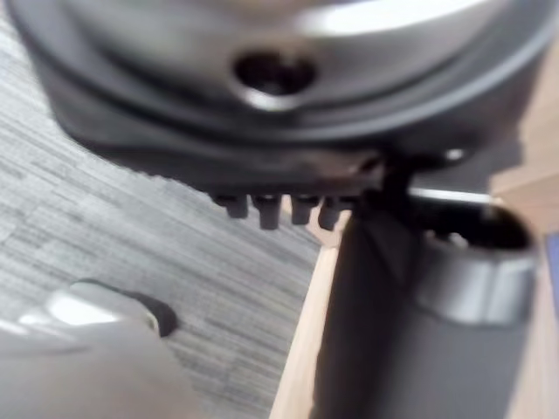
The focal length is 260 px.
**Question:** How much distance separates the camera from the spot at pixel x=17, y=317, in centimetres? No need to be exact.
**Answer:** It's 41 cm away.

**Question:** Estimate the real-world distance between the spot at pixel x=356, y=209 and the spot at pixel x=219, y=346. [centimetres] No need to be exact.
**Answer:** It's about 57 cm.

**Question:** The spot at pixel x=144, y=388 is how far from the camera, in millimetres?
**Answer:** Approximately 161 mm.

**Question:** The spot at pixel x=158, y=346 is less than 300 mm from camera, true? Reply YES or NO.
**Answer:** YES

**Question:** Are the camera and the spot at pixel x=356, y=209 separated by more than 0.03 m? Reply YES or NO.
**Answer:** YES

